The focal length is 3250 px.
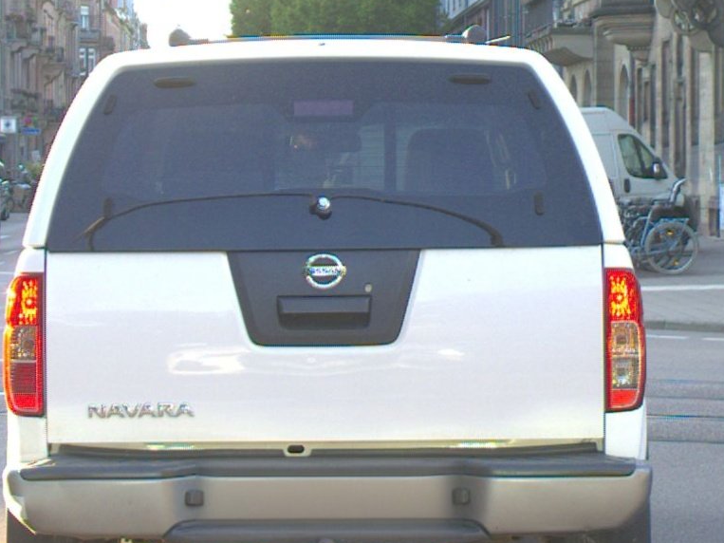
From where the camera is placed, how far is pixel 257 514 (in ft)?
27.5

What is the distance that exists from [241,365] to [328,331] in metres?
0.25

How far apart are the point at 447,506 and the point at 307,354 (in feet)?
1.74

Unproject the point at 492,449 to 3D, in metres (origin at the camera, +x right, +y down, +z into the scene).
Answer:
(0.34, 0.45, 8.37)

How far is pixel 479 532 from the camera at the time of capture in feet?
27.3

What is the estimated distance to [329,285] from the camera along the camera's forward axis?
8.41m

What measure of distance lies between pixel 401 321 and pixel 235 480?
0.59 m

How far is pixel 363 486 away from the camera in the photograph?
8.45 meters

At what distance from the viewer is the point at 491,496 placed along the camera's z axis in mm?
8415

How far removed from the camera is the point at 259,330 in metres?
8.38

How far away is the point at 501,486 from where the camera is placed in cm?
844

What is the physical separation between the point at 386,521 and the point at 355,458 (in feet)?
0.60

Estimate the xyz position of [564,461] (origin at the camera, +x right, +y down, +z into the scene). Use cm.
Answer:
(52, 48, 836)

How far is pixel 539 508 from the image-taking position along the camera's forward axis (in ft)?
27.4

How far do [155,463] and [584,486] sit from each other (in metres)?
1.11

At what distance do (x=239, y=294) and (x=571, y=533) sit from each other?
105 cm

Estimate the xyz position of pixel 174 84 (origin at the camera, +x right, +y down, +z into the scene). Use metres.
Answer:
(-0.50, -0.49, 8.63)

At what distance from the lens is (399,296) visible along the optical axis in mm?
8380
